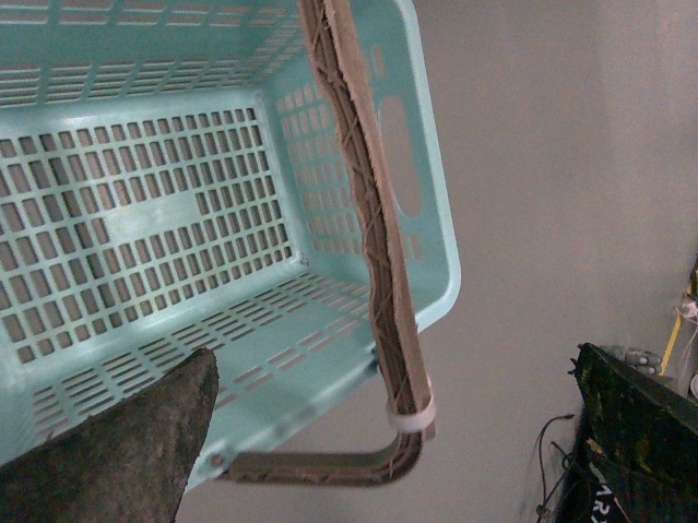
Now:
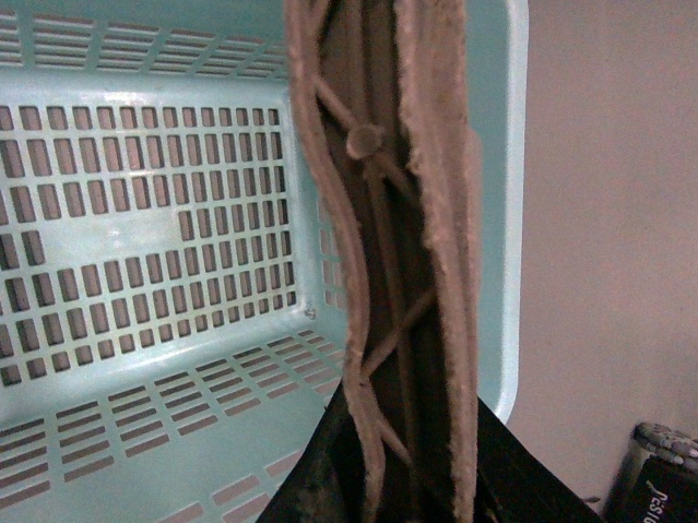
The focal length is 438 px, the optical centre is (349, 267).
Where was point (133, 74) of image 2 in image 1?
[150, 96]
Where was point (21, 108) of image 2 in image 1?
[77, 131]
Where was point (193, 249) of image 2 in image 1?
[210, 221]
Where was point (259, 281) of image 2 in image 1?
[261, 240]
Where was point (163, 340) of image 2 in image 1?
[199, 292]
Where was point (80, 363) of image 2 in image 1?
[144, 313]
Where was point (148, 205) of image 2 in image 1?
[172, 191]
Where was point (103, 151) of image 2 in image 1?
[136, 154]
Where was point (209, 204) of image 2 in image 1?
[215, 186]
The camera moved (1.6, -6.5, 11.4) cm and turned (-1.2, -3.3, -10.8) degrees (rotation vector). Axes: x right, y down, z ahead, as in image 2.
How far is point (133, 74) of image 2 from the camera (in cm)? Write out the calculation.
In image 1: (150, 96)
Lens distortion: small
With the camera's turn undone = (150, 96) rotated by (1.2, 3.3, 10.8) degrees = (213, 58)
Shift in x = 213 - 133 = 80 px
Pixels from centre = 213 - 349 = -136 px
Depth = (focal length · move right - pixels from centre · move ahead) / shift = (438 · 1.6 - (-136) · 11.4) / 80 = (700.8 - (-1550.4)) / 80 = 2251.2 / 80 = 28.1 cm
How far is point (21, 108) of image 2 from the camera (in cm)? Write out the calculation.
In image 1: (77, 131)
Lens distortion: small
With the camera's turn undone = (77, 131) rotated by (1.2, 3.3, 10.8) degrees = (139, 80)
Shift in x = 139 - 21 = 118 px
Pixels from centre = 139 - 349 = -210 px
Depth = (focal length · move right - pixels from centre · move ahead) / shift = (438 · 1.6 - (-210) · 11.4) / 118 = (700.8 - (-2394)) / 118 = 3094.8 / 118 = 26.2 cm
